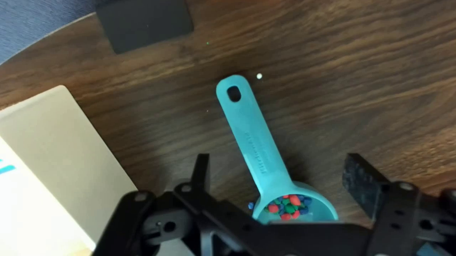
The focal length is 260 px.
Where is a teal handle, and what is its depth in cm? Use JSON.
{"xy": [243, 112], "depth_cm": 16.6}
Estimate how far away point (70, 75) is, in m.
0.164
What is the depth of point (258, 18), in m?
0.153
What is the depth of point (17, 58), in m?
0.159
